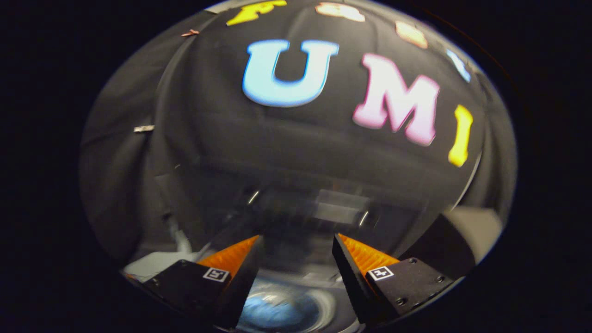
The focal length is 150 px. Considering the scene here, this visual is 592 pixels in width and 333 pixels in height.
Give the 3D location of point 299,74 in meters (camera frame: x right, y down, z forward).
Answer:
(-0.003, -0.363, 0.392)

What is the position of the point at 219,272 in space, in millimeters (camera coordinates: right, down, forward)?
(-50, 71, 64)

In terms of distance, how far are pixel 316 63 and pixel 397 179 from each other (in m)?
0.56

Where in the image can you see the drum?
(273, 314)

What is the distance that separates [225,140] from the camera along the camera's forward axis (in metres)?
0.49

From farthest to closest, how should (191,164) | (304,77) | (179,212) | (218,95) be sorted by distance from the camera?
(179,212) → (191,164) → (218,95) → (304,77)

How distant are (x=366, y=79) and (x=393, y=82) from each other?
0.11 metres

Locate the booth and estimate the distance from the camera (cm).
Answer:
(208, 152), 51.9 cm

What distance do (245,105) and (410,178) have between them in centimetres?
68.6

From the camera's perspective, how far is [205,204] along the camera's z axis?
2.026 ft

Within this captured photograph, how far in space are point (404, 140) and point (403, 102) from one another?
0.16 meters

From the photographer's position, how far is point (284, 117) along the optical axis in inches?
17.77

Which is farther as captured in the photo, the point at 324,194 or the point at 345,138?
the point at 324,194

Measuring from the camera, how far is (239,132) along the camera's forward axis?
481mm

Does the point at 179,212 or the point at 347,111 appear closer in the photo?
the point at 347,111

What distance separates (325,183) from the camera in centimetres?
52.0

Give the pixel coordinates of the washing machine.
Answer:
(296, 305)

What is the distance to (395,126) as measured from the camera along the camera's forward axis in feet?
1.39

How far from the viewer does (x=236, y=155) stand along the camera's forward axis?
0.51m

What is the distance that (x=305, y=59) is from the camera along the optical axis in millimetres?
367
